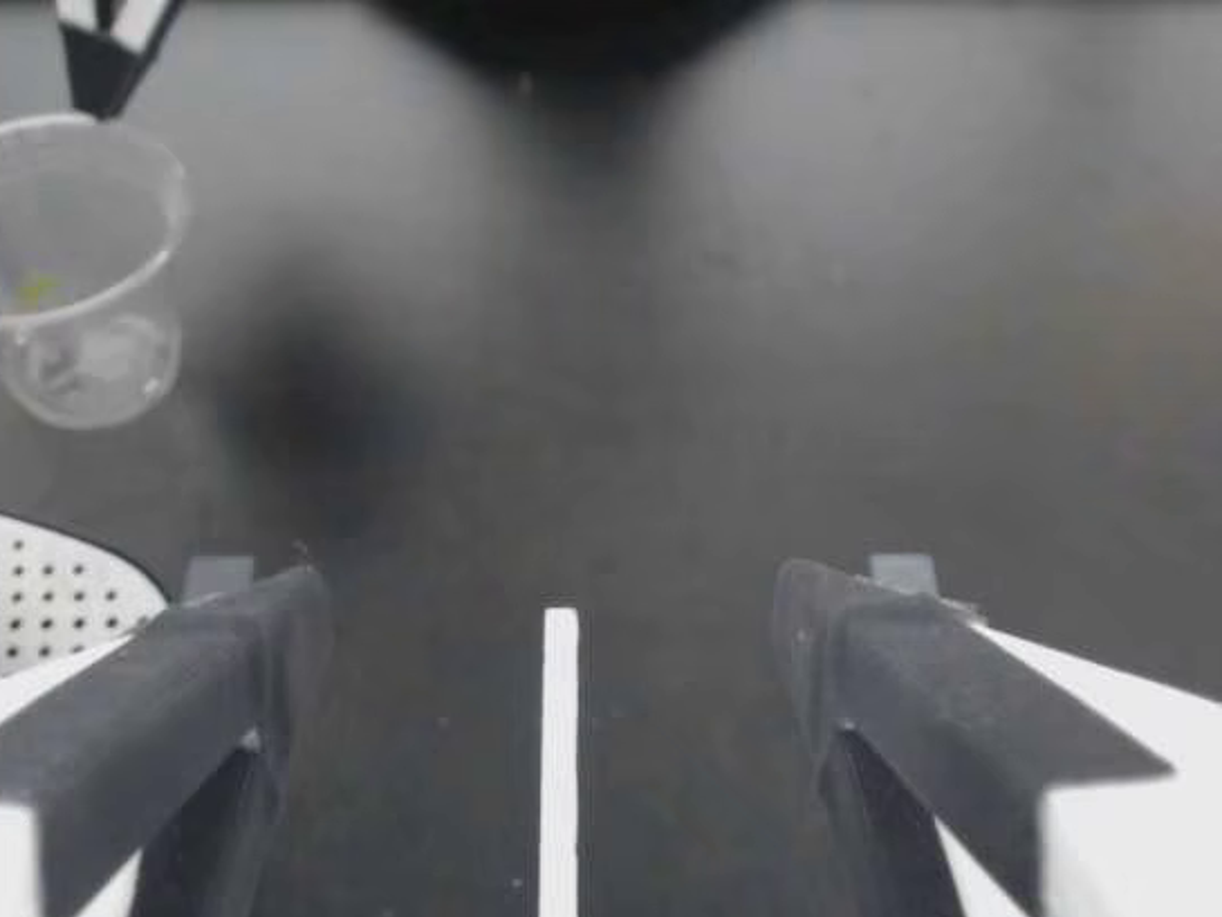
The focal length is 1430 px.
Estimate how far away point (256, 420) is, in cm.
48.1
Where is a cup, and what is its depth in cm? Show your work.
Location: (34, 236)
Edges: (24, 404), (39, 118)
Size in pixels = sqrt((39 - 24)^2 + (404 - 118)^2) = 286 px
Actual size ≈ 9.3 cm
Depth = focal length * actual size / size in pixels = 1430 * 9.3 / 286 = 46.5 cm
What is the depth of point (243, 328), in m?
0.504
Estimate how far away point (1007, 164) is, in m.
0.545
